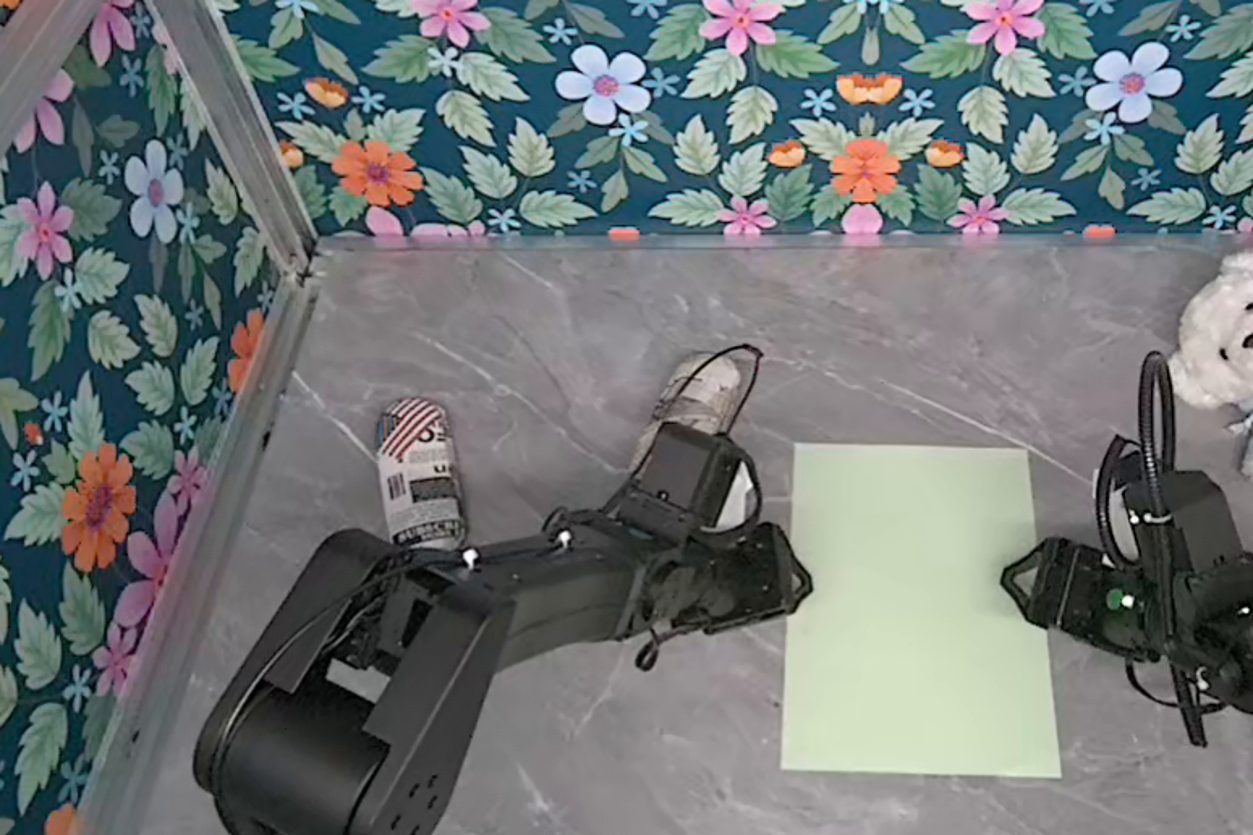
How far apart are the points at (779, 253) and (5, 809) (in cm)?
79.3
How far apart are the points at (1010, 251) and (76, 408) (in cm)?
85.9
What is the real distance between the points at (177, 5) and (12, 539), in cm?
46.2
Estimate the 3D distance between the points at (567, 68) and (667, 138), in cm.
12.2
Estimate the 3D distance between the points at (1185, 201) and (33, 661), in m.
1.096
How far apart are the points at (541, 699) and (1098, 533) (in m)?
0.445
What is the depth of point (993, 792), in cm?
87.6
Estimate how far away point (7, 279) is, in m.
0.846
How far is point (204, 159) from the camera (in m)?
1.115
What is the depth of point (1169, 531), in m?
0.757
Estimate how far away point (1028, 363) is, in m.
1.142
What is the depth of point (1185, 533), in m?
0.742
